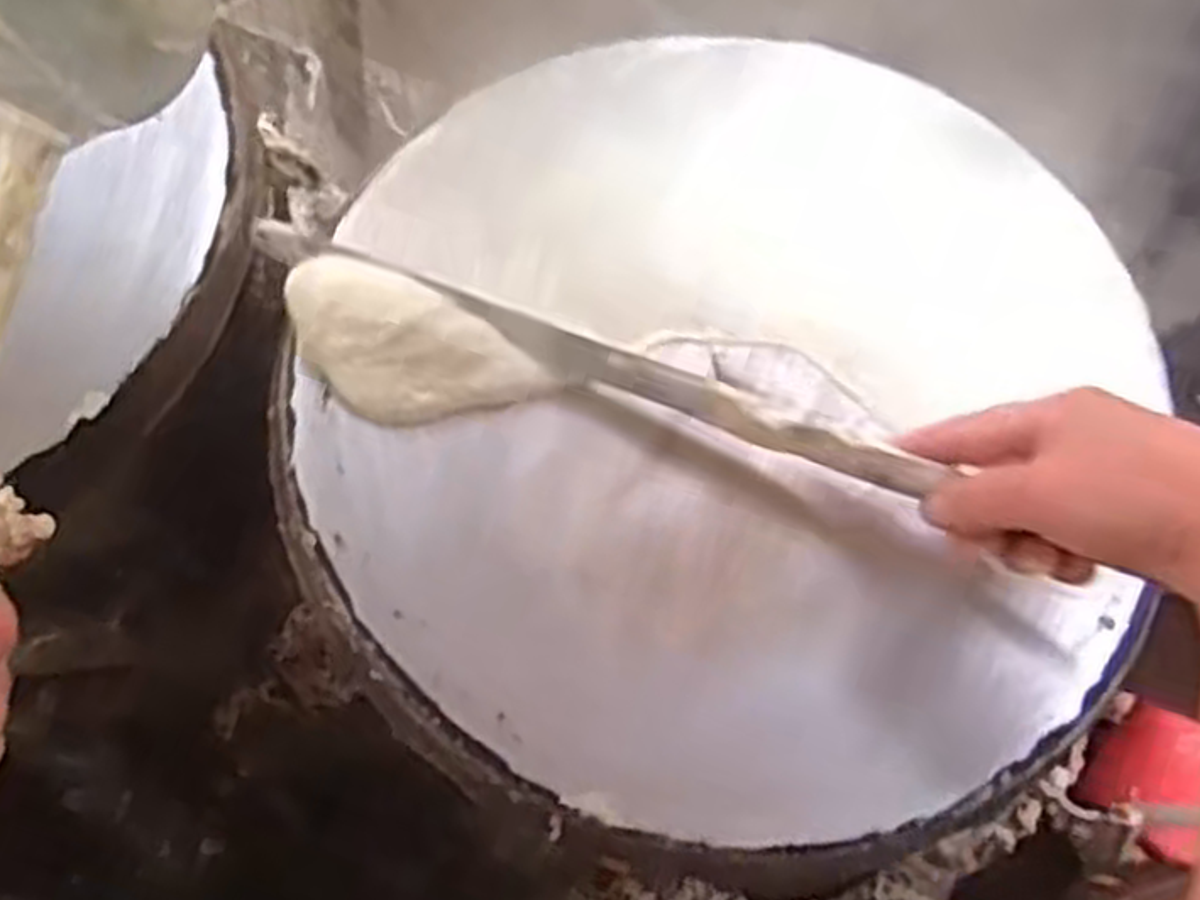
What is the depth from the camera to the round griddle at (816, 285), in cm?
54.6
